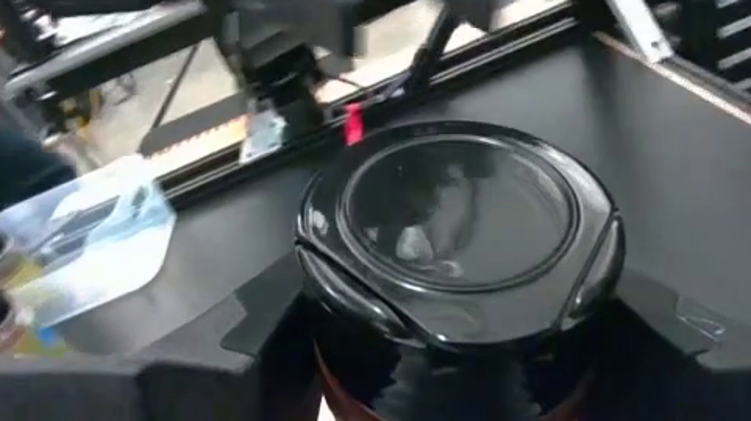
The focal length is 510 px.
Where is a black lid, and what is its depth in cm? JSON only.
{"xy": [456, 220], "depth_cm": 7.1}
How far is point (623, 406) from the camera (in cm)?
6.8
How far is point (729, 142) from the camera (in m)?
0.38
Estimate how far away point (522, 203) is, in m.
0.07
